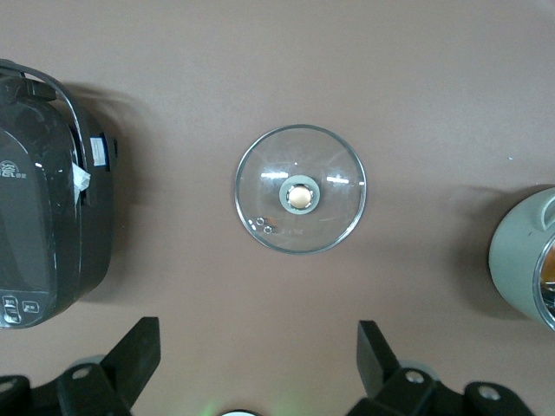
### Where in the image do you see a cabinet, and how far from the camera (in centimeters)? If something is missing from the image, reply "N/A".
N/A

### Find the lid. Give the pixel, then the depth in centimeters. If something is missing from the image, reply "N/A".
x=300, y=199, 57 centimetres

